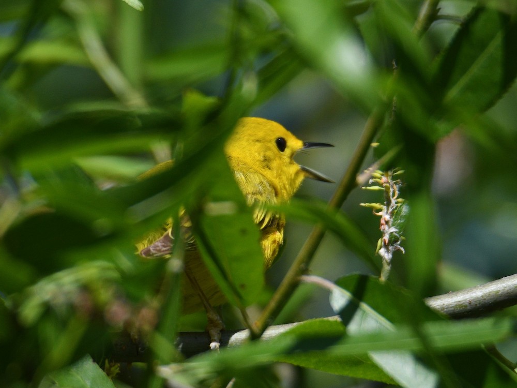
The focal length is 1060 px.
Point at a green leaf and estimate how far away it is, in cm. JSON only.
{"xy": [88, 138], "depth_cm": 32.3}
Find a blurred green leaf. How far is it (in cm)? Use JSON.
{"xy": [328, 357], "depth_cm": 36.7}
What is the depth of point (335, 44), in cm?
31.4
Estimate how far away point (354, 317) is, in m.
0.365
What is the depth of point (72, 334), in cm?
34.3
